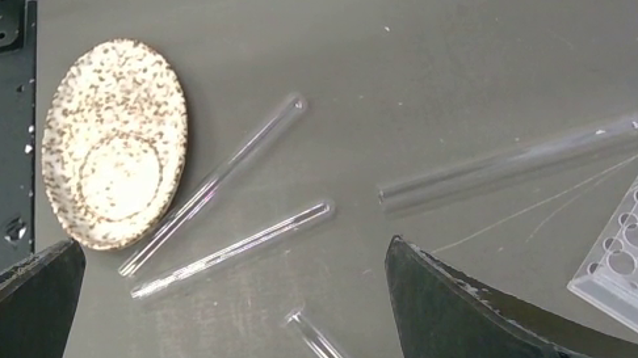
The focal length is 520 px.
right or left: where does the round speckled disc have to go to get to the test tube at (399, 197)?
Right
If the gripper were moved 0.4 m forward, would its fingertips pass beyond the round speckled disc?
Yes
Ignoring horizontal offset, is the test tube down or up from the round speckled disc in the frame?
Down
